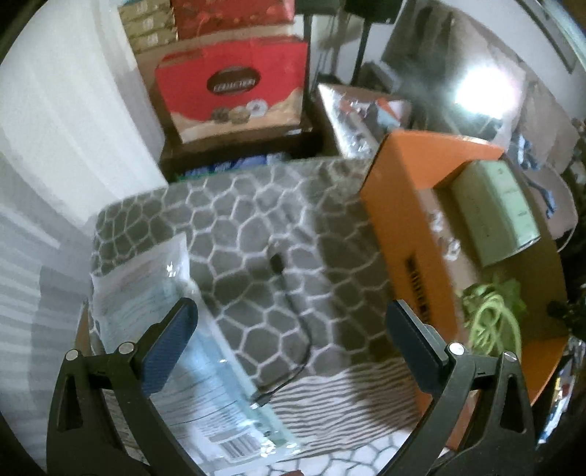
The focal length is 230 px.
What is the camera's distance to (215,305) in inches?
7.86

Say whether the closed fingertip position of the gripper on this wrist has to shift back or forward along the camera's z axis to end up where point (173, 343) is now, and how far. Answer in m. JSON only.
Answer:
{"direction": "back", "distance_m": 0.053}

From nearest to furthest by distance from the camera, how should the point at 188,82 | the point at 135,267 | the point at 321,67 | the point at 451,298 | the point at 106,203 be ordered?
the point at 451,298, the point at 135,267, the point at 106,203, the point at 188,82, the point at 321,67

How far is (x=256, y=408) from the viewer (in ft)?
0.513

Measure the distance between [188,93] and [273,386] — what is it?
1.789ft

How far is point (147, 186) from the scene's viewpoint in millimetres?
419

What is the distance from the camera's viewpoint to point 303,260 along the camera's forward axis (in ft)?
0.725

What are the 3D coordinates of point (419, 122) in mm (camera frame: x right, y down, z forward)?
(419, -372, 582)

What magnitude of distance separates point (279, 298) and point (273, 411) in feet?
0.364

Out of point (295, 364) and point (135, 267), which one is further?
point (135, 267)

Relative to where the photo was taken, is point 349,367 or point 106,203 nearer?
point 349,367

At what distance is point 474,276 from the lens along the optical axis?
216 mm

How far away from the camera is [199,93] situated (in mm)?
402

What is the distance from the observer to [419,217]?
0.147 meters

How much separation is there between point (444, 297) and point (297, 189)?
7.39 inches

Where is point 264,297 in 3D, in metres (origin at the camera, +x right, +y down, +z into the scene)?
(-0.024, 0.057, 0.205)

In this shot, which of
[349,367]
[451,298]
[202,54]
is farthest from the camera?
[202,54]

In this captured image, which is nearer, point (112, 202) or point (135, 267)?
point (135, 267)

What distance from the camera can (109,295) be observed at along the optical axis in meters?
0.188

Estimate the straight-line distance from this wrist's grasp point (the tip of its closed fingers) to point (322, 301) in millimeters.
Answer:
85

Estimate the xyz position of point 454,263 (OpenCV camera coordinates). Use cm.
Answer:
(20.0, 3.3, 22.3)

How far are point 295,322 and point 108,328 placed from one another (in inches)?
7.78

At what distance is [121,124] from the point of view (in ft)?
0.948

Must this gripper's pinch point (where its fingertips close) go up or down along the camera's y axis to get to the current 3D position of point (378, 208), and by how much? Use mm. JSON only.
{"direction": "up", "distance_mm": 63}

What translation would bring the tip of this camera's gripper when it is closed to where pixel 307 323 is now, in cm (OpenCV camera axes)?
(1.5, 4.5, 6.6)

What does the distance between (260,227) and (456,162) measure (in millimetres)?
257

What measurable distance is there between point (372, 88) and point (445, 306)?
0.991 meters
